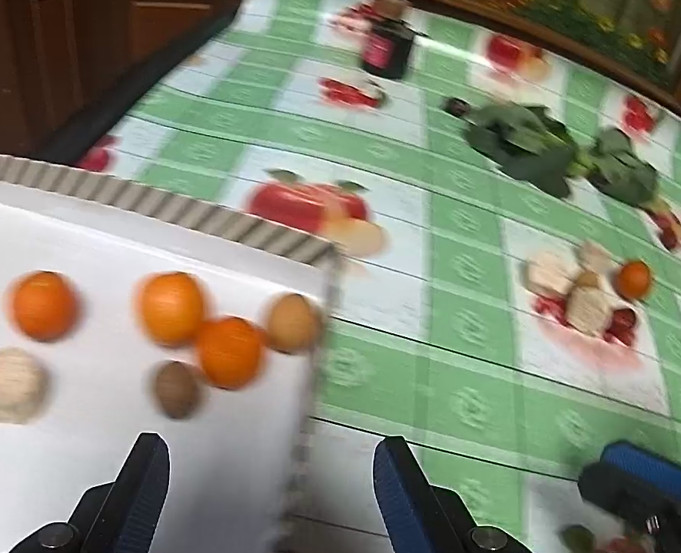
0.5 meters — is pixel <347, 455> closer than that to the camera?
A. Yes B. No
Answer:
A
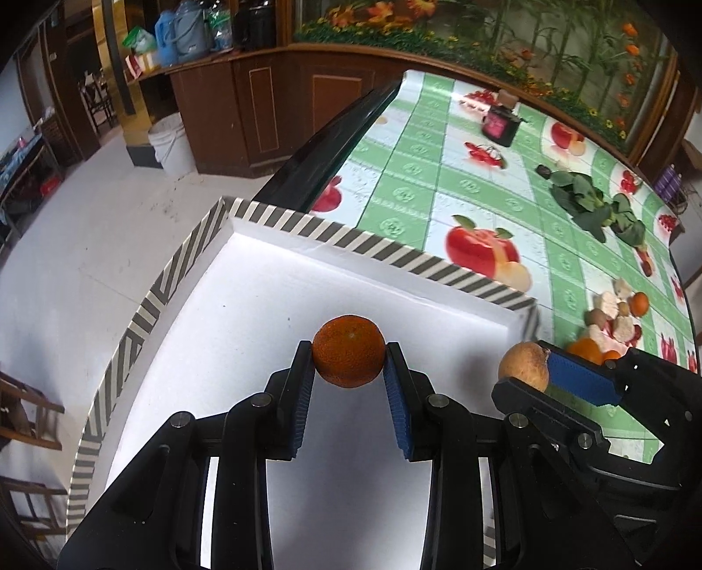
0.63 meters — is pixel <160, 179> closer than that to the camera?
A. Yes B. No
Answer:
B
